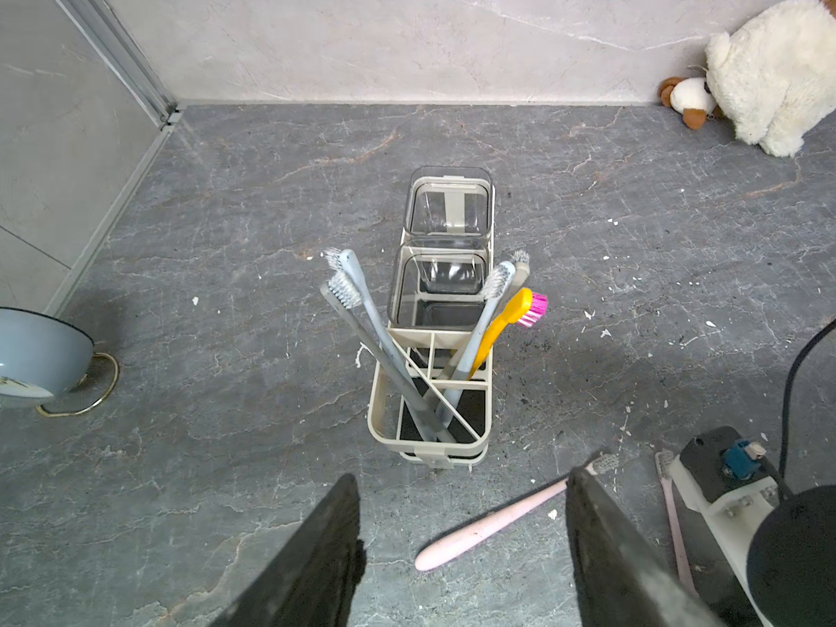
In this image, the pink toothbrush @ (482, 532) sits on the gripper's right.
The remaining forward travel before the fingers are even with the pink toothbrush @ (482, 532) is 115 mm.
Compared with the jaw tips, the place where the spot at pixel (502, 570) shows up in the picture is lower.
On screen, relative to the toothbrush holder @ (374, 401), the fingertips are lower.
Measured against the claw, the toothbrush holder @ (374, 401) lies left.
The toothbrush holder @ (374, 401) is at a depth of 234 mm.
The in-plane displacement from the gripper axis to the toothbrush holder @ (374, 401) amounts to 58 mm left and 76 mm down.
